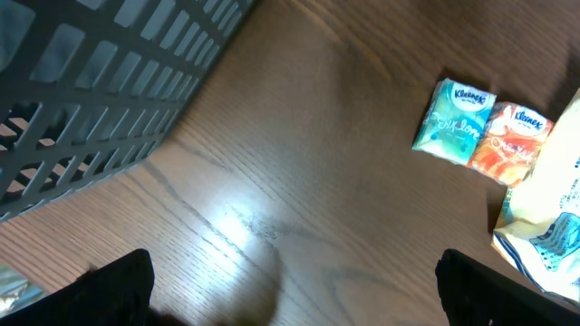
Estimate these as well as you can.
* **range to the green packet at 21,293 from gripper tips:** 436 mm
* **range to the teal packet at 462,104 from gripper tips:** 265 mm
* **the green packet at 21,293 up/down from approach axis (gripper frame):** 226 mm down
